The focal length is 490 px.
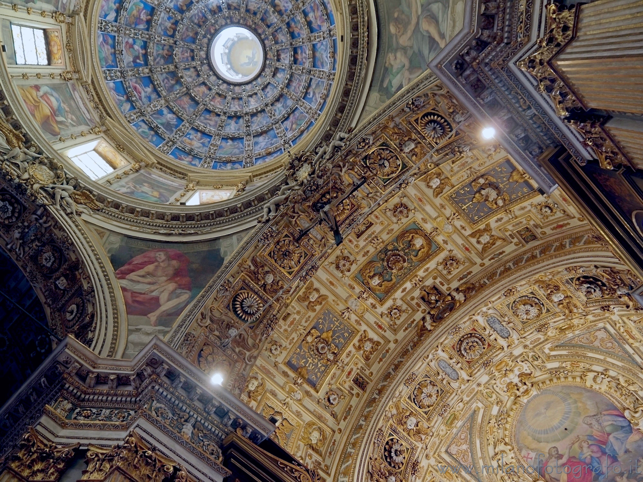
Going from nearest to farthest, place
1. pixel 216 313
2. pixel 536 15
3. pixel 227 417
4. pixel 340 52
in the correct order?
pixel 536 15, pixel 227 417, pixel 216 313, pixel 340 52

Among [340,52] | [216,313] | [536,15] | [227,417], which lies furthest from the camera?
[340,52]

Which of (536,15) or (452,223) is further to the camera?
(452,223)

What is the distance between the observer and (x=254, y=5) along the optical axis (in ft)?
60.5

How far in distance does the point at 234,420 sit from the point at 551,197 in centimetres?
870

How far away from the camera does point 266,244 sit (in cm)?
1128

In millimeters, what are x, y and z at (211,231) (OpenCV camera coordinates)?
(-2802, -244, 12383)

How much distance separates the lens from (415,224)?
12547mm

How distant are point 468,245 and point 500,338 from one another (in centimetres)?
289

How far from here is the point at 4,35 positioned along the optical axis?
11.8m

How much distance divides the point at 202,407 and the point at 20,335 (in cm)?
580

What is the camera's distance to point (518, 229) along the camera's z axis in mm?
12391

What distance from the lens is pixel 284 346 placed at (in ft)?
40.2

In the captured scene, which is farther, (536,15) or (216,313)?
(216,313)

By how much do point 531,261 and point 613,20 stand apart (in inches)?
328

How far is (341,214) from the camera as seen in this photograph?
1147 centimetres

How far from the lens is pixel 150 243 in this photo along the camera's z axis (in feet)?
39.9

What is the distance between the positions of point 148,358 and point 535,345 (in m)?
10.4

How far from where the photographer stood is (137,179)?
49.8 ft

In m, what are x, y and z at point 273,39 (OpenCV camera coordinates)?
(-1.81, -7.66, 18.45)

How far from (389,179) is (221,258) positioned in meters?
4.41

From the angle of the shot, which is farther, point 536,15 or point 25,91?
point 25,91

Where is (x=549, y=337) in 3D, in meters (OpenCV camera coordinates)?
(6.28, 2.66, 13.41)
